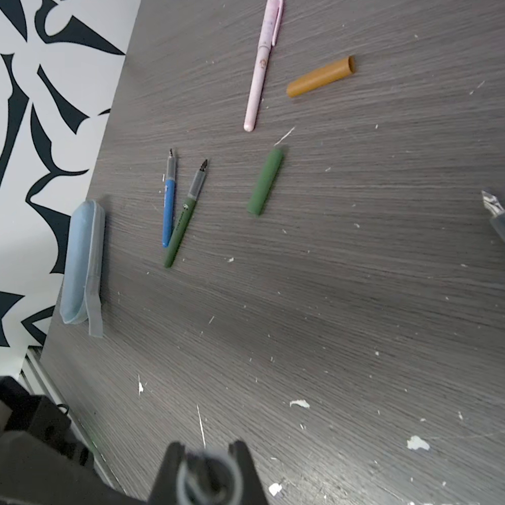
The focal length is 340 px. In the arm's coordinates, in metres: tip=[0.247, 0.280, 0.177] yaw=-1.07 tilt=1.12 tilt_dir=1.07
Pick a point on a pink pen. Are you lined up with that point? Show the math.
Pink pen: at (273, 10)
Where the gripper would land, going straight down: (410, 434)
Offset right in the image ≈ -0.041 m
Offset up in the image ≈ 0.365 m
Image right, in the arm's axes = (cos(yaw), sin(yaw)) = (cos(-1.07), sin(-1.07)) = (0.480, -0.877)
Image up, in the arm's axes = (-sin(yaw), cos(yaw)) = (0.877, 0.480)
Move = offset right × image right + offset up × image up = -0.041 × (0.480, -0.877) + 0.365 × (0.877, 0.480) = (0.300, 0.211) m
Target = tip + move = (0.247, 0.280) + (0.300, 0.211) = (0.547, 0.491) m
Distance to move = √(0.300² + 0.211²) = 0.367 m
Lined up (within 0.02 m)? 0.367 ≥ 0.02, so no
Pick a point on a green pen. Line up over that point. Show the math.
Green pen: at (202, 173)
Where the gripper would land, going straight down: (410, 434)
Offset right in the image ≈ -0.157 m
Offset up in the image ≈ 0.244 m
Image right, in the arm's axes = (cos(yaw), sin(yaw)) = (cos(-1.07), sin(-1.07)) = (0.480, -0.877)
Image up, in the arm's axes = (-sin(yaw), cos(yaw)) = (0.877, 0.480)
Move = offset right × image right + offset up × image up = -0.157 × (0.480, -0.877) + 0.244 × (0.877, 0.480) = (0.139, 0.255) m
Target = tip + move = (0.247, 0.280) + (0.139, 0.255) = (0.386, 0.535) m
Distance to move = √(0.139² + 0.255²) = 0.290 m
Already lined up (within 0.02 m)? 0.290 ≥ 0.02, so no
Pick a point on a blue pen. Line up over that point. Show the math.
Blue pen: at (171, 161)
Where the gripper would land, going straight down: (410, 434)
Offset right in the image ≈ -0.210 m
Offset up in the image ≈ 0.289 m
Image right, in the arm's axes = (cos(yaw), sin(yaw)) = (cos(-1.07), sin(-1.07)) = (0.480, -0.877)
Image up, in the arm's axes = (-sin(yaw), cos(yaw)) = (0.877, 0.480)
Move = offset right × image right + offset up × image up = -0.210 × (0.480, -0.877) + 0.289 × (0.877, 0.480) = (0.153, 0.323) m
Target = tip + move = (0.247, 0.280) + (0.153, 0.323) = (0.400, 0.603) m
Distance to move = √(0.153² + 0.323²) = 0.357 m
Already lined up (within 0.02 m)? 0.357 ≥ 0.02, so no
